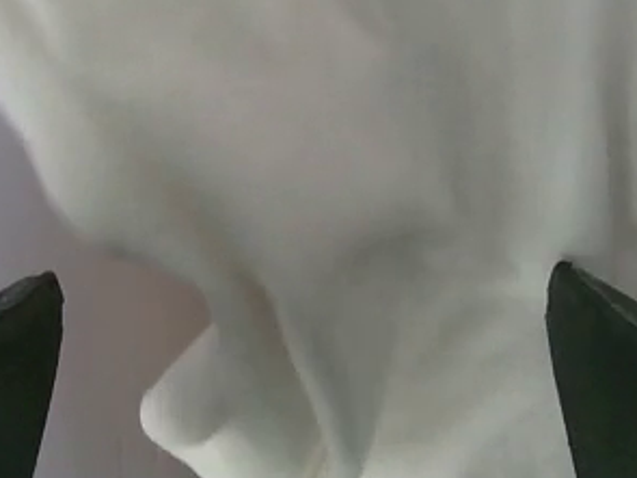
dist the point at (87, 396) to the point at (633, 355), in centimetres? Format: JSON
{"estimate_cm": 14.7}
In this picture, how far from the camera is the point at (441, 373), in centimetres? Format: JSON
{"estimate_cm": 16.2}
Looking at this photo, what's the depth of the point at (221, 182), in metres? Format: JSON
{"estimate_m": 0.152}
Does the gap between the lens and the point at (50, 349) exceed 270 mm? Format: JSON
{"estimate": false}
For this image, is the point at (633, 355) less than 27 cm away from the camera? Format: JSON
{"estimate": true}
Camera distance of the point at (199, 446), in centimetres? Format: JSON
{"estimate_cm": 16.7}
